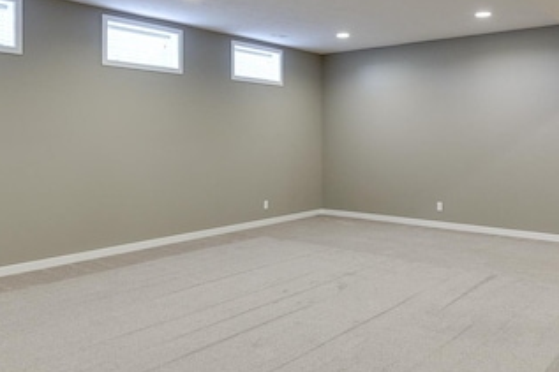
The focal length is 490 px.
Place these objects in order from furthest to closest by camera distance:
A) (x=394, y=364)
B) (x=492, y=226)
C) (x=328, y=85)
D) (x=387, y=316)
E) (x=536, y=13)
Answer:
(x=328, y=85)
(x=492, y=226)
(x=536, y=13)
(x=387, y=316)
(x=394, y=364)

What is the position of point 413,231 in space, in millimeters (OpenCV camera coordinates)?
(1815, 606, 6475)

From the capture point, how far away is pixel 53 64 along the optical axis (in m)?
5.10

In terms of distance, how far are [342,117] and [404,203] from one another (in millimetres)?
1696

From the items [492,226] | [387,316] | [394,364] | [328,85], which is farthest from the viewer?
[328,85]

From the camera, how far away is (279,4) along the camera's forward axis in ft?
16.1

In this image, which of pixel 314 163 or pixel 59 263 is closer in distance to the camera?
pixel 59 263

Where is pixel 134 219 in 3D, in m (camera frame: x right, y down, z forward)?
(-1.55, 0.35, 5.82)

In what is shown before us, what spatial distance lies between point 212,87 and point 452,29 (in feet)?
10.3

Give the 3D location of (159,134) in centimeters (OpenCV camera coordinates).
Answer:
(-135, -61, 597)

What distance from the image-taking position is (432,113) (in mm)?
6636

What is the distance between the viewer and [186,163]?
6.25 m

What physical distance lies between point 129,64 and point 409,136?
380 cm

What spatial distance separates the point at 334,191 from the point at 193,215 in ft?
8.39

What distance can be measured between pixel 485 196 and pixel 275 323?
3981 mm

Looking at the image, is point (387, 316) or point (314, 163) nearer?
point (387, 316)

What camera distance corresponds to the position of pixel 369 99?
24.0 feet

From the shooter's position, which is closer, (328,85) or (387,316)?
(387,316)

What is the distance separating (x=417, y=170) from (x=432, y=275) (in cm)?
279

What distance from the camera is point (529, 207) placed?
5.81 metres

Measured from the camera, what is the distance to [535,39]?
220 inches

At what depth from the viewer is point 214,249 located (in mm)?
5731

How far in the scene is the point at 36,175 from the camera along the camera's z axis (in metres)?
5.06
